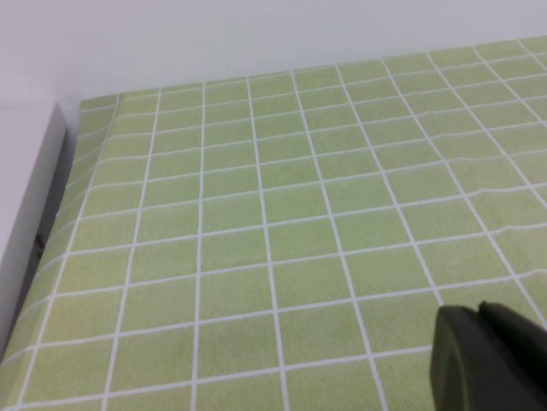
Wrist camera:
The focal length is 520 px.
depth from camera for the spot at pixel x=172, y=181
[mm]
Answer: Roughly 539 mm
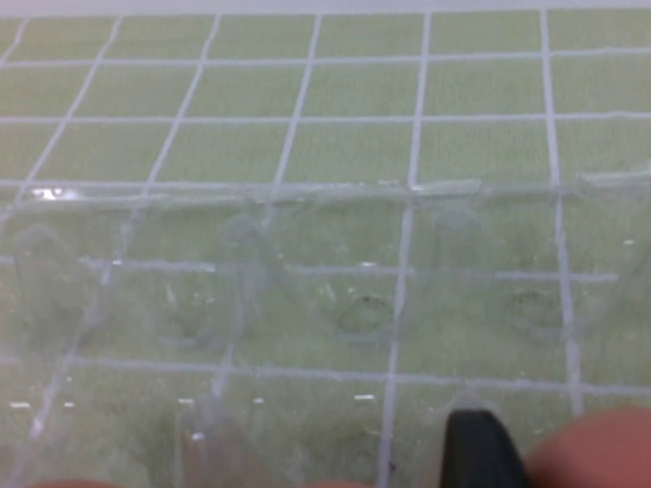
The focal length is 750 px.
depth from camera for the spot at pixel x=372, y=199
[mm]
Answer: Roughly 270 mm
